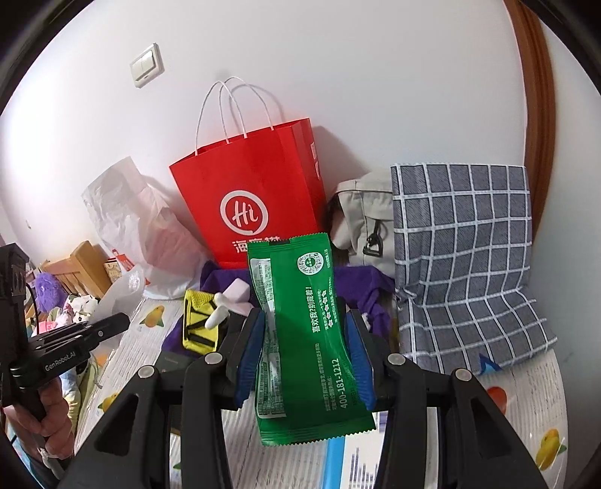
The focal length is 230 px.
Taking depth into account, pixel (124, 188) and the green packet at (304, 338) are 39.4 cm apart.
Of the green packet at (304, 338) and pixel (445, 154), the shallower in depth is the green packet at (304, 338).
The segment joining the beige bag at (360, 218) and pixel (338, 106) has a length of 20.4 cm.
From the viewpoint of this photo, the beige bag at (360, 218) is 36.0 cm away.
The z-distance from the camera to pixel (338, 106) is 34.2 cm.
